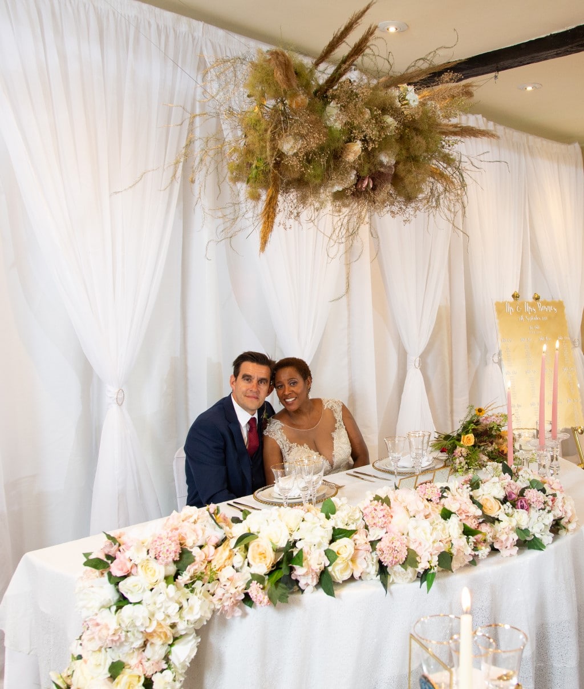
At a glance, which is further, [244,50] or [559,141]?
[559,141]

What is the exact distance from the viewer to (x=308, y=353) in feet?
14.5

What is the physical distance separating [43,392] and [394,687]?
2396 mm

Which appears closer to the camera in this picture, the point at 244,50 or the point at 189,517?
the point at 189,517

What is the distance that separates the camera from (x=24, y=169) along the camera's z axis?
3.20 metres

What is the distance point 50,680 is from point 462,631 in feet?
5.05

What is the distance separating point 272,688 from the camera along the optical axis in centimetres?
171

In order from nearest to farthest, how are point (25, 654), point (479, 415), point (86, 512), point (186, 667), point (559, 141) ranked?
1. point (186, 667)
2. point (25, 654)
3. point (479, 415)
4. point (86, 512)
5. point (559, 141)

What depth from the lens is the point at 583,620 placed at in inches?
84.7

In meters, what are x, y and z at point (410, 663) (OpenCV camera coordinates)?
(0.24, 0.63, 1.31)

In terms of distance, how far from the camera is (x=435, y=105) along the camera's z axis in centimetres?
246

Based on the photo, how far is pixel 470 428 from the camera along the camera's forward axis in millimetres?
2953

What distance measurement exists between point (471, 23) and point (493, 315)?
2567 mm

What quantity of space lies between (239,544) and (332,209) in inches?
60.4

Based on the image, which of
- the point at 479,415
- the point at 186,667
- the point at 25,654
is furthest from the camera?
the point at 479,415

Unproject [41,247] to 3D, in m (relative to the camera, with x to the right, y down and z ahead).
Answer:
(-1.25, -0.48, 3.29)

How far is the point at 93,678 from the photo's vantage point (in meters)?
1.50

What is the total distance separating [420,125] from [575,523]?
1.48m

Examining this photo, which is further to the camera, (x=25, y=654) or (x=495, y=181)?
(x=495, y=181)

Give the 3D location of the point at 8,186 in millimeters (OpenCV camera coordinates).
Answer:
(-1426, -795, 3312)

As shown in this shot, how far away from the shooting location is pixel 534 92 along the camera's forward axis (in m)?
5.38

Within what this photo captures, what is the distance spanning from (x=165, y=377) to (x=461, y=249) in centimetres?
314

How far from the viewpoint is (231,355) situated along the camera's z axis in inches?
168
